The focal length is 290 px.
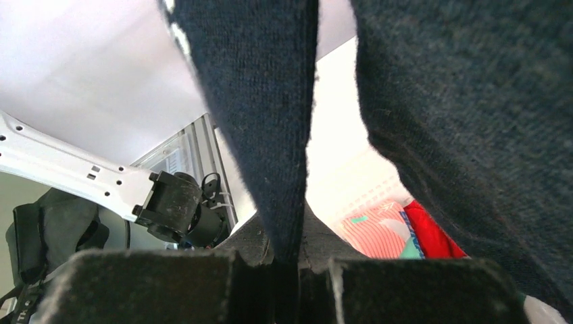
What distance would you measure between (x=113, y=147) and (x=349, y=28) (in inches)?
23.74

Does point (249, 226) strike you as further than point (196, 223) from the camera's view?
No

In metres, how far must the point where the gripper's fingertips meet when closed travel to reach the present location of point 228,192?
0.398

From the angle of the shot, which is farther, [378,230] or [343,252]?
[378,230]

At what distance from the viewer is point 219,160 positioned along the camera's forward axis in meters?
0.585

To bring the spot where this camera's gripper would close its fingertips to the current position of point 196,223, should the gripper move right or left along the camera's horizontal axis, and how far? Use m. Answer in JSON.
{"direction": "left", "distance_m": 0.135}

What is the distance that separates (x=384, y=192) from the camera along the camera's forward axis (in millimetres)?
378

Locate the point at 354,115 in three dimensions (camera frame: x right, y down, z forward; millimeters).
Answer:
(112, -81, 497)

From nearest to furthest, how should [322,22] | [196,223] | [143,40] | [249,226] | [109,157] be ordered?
[249,226]
[196,223]
[143,40]
[322,22]
[109,157]

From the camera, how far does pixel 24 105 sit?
555 millimetres

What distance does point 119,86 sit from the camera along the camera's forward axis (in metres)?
0.590

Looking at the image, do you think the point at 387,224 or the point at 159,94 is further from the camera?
the point at 159,94

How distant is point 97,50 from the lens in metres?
0.531

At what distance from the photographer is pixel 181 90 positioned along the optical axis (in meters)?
0.638

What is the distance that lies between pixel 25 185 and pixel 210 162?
508mm

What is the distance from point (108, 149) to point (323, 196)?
565mm

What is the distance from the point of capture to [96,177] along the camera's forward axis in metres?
0.346

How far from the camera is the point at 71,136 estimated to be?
632 millimetres

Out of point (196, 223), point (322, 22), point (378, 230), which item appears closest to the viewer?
point (378, 230)

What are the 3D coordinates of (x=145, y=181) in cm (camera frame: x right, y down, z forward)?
(-18.5, 2.5, 37.4)

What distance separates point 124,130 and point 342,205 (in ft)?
1.788

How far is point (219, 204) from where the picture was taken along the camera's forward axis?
20.12 inches

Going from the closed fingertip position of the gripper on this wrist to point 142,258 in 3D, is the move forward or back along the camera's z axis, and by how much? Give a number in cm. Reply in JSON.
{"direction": "back", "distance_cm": 11.6}

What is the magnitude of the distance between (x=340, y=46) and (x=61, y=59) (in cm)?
53.0

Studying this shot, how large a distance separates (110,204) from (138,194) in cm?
3.3

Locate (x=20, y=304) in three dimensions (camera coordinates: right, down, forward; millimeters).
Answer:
(-523, 277, 564)

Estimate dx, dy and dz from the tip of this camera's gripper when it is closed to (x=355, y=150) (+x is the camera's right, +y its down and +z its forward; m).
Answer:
(0.106, -0.036, 0.306)
